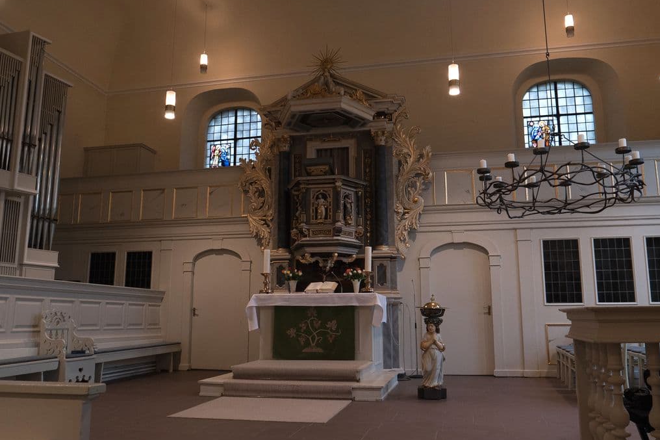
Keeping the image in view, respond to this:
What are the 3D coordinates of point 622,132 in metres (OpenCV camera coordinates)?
(5.97, -1.78, 11.75)

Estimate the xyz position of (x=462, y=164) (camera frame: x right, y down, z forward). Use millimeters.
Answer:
(2450, -1031, 10654)

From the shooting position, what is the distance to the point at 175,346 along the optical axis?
35.9 feet

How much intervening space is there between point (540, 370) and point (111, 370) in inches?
282

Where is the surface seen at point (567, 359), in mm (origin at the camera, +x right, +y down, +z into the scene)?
(3435, 2011, 8341)

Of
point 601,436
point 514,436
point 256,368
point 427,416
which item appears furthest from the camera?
point 256,368

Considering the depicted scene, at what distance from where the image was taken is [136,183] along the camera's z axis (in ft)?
39.5

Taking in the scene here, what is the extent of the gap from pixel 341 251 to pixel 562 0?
7.33m

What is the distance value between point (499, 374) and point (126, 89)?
10.7m

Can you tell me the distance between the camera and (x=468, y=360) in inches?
401

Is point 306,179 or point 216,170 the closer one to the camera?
point 306,179

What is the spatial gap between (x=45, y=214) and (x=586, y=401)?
968 centimetres

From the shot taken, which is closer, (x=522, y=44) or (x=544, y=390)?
(x=544, y=390)

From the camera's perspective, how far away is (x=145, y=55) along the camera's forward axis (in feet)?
46.4

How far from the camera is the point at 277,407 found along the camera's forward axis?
6.65 metres

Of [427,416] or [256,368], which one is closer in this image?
[427,416]

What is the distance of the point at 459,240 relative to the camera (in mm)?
10407

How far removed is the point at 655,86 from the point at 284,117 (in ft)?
24.8

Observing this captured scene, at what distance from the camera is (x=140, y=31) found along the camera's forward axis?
1397 centimetres

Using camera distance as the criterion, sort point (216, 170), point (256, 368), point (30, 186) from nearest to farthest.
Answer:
point (256, 368) < point (30, 186) < point (216, 170)

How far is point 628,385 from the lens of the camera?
23.8 feet

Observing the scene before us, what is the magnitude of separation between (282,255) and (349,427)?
507 centimetres

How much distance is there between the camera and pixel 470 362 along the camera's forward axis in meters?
10.2
